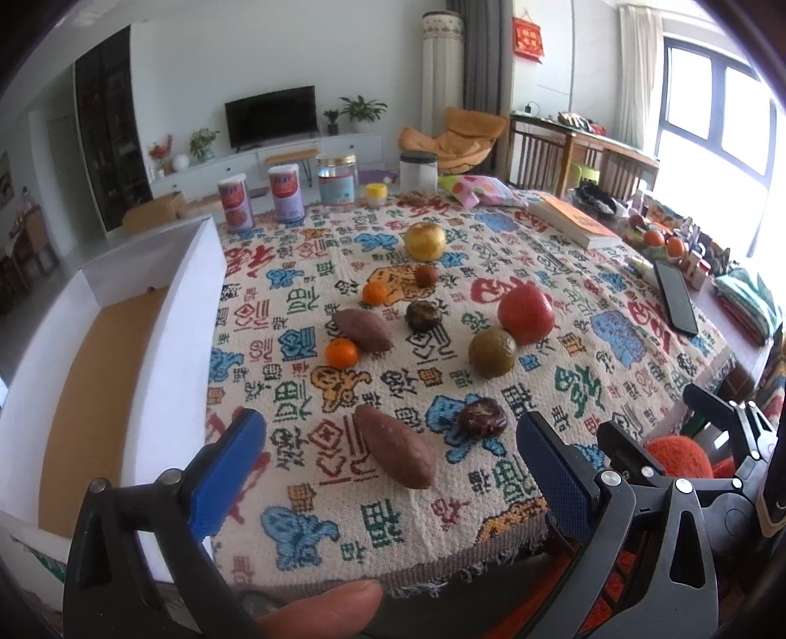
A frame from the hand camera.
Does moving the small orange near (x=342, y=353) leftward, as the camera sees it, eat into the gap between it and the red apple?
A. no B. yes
A. no
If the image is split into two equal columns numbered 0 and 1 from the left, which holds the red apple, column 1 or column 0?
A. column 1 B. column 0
A. column 1
